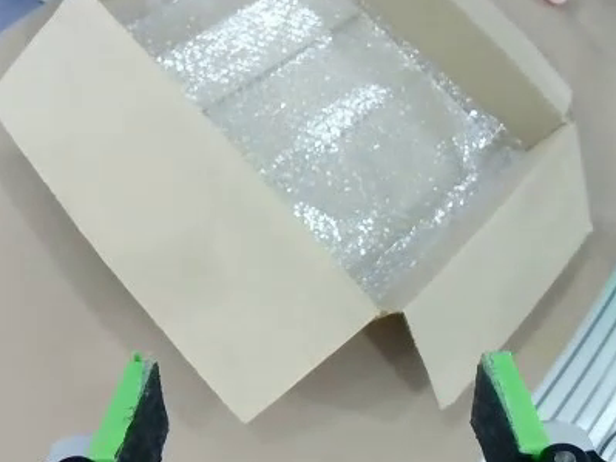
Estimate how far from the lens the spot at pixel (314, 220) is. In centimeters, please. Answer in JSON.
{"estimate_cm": 46.9}
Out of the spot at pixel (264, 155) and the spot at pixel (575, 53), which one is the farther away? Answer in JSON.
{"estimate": "spot at pixel (575, 53)"}
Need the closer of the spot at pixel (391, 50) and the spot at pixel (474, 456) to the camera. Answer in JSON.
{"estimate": "spot at pixel (474, 456)"}
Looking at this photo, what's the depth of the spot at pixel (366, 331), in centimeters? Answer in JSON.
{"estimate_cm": 46.5}
